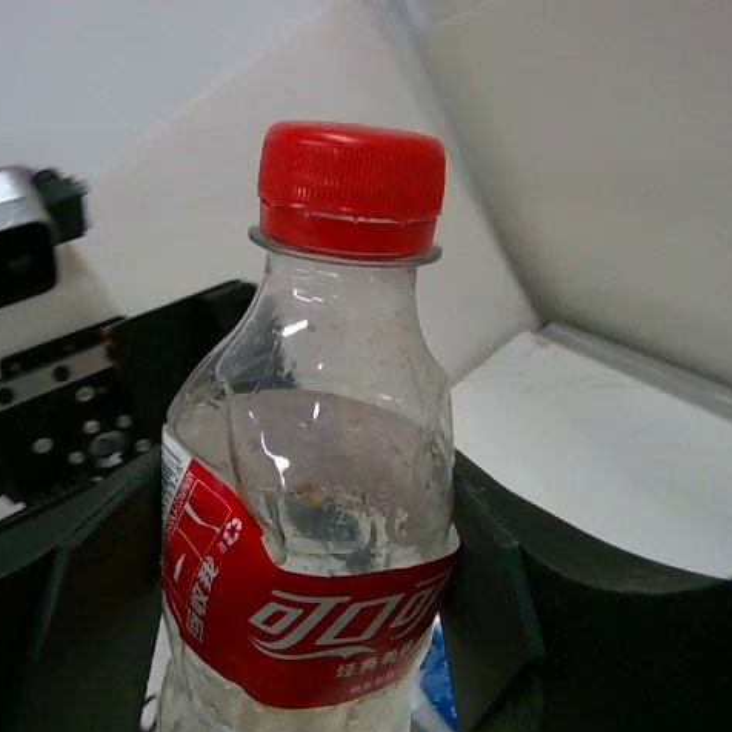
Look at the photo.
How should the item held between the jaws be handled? It should be held with gentle, even pressure, as its thin plastic walls could be crushed by excessive force.
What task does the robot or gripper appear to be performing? Gripping a plastic bottle
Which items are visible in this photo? The photo shows a clear plastic bottle with a red cap and a red label, black gripper jaws, black and silver mechanical equipment, a white surface and pale walls.
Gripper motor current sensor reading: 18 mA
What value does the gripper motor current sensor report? The gripper motor current sensor reports 18 mA.
width of the red cap at <349, 185>? A gripper closing on the red cap at <349, 185> needs an opening of about 0.8 inches.
